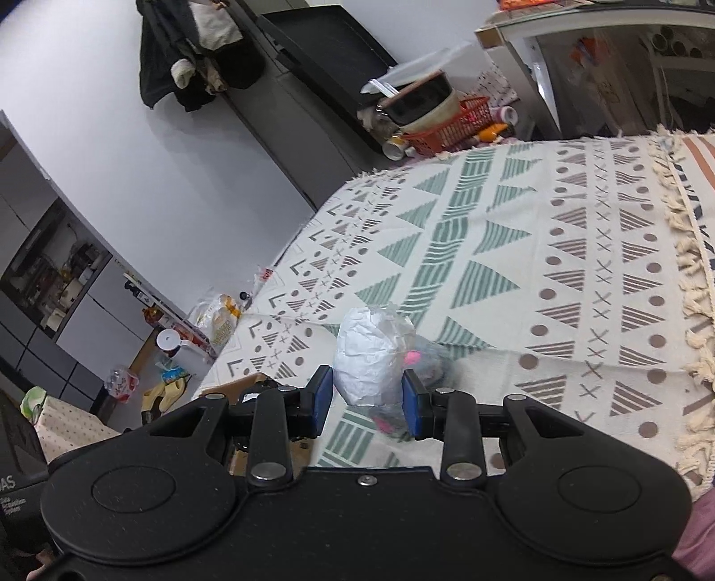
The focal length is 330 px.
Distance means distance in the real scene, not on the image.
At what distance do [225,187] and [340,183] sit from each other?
1.888ft

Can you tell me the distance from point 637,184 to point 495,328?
290 mm

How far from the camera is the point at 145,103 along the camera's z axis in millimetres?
1036

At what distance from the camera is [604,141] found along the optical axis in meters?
0.389

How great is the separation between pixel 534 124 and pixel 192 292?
1.477 metres

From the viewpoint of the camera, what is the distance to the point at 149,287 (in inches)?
53.20

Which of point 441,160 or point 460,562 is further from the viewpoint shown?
point 441,160

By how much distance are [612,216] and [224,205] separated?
1.581 meters

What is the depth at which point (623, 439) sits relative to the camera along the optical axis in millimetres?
184

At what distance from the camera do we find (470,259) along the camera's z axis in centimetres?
40.3

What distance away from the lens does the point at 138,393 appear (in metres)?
1.917

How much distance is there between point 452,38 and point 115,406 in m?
3.175

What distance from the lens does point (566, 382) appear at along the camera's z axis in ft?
0.803

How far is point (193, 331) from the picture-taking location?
159.5 cm

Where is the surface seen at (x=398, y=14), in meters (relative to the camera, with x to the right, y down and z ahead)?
(0.098, -0.863, 0.757)

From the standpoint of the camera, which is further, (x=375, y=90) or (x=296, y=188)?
(x=296, y=188)

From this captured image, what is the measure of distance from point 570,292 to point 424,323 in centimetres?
16.8

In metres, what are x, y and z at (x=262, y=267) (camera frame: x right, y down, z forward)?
(-0.505, -0.129, 1.558)

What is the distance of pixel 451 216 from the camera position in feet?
1.616

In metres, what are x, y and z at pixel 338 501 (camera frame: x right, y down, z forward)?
(-0.005, 0.036, 0.050)

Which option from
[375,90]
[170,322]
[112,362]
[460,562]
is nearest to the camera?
[460,562]

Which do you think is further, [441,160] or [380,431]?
[441,160]

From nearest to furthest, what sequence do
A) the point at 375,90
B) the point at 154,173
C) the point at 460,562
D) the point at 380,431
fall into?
1. the point at 460,562
2. the point at 380,431
3. the point at 375,90
4. the point at 154,173
